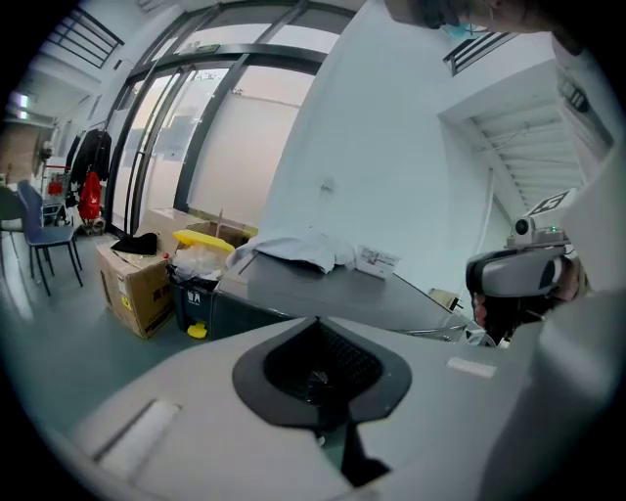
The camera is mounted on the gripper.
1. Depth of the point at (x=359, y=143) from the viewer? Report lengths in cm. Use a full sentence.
Relative to the camera, the point at (x=359, y=143) sits at a depth of 92.0 cm.
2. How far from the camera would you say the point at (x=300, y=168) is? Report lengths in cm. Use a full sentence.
The point at (x=300, y=168) appears at a camera distance of 92.7 cm.
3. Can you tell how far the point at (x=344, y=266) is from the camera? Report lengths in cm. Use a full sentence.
The range from the camera to the point at (x=344, y=266) is 50.0 cm.
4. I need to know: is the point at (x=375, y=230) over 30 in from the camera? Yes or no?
yes
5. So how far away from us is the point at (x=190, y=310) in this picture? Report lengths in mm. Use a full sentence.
The camera sees the point at (x=190, y=310) at a depth of 700 mm.
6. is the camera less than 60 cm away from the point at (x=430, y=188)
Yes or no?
no
